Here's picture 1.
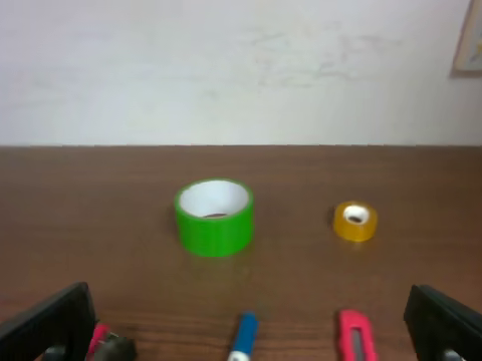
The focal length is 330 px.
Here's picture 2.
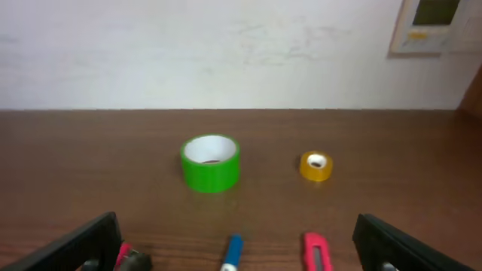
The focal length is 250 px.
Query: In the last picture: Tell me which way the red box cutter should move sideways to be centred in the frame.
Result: Left.
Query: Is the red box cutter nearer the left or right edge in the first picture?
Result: Right.
